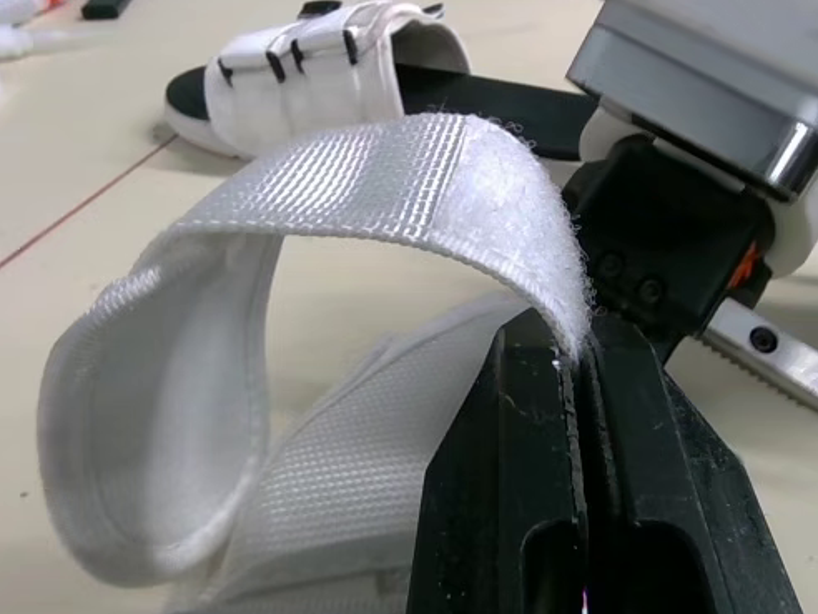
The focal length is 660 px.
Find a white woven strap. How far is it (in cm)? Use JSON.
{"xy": [283, 84], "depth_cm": 31.6}
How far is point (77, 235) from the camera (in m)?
0.299
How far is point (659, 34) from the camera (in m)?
0.099
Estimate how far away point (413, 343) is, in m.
0.118
